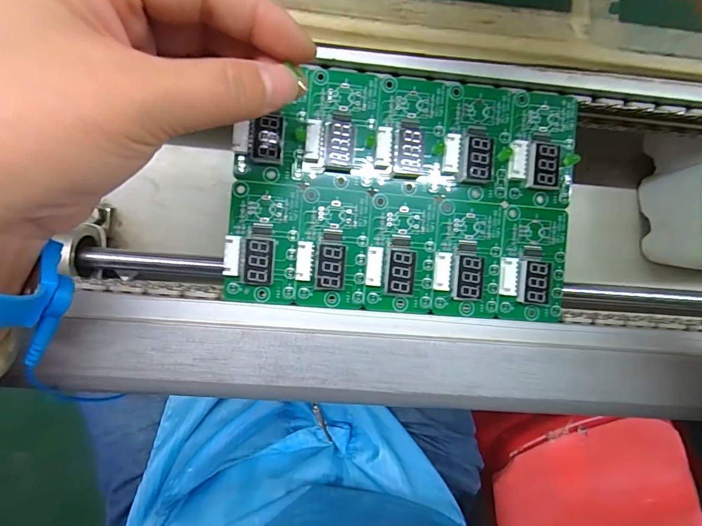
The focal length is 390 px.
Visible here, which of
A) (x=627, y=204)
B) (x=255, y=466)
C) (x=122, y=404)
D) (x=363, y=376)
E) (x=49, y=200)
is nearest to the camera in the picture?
(x=49, y=200)

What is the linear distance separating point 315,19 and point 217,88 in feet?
0.31

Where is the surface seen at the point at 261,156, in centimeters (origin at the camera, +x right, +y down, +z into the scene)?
(-4.5, -5.4, 19.8)

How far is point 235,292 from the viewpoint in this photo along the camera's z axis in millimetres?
204

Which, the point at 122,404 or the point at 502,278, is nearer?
the point at 502,278

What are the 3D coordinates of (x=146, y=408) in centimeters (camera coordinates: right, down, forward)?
(-20.0, 14.3, 38.2)

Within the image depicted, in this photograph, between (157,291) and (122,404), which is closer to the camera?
(157,291)

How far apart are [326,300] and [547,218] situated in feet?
0.42

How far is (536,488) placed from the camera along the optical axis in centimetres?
54.9

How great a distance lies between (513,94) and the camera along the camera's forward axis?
216 mm

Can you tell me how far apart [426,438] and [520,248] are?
0.747 ft

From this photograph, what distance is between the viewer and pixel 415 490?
1.040 ft

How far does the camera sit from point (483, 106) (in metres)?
0.21

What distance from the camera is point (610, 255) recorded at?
364mm

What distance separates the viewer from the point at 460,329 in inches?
8.28

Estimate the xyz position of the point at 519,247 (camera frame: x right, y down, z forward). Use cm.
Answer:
(9.2, -0.9, 21.8)

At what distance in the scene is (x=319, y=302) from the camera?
0.684ft

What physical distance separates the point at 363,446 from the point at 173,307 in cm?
21.5

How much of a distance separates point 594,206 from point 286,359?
32.4cm

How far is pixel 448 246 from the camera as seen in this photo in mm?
214

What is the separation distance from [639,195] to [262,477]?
15.16 inches

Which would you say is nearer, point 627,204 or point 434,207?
point 434,207

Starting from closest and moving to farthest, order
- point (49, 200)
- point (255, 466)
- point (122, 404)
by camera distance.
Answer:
point (49, 200)
point (255, 466)
point (122, 404)
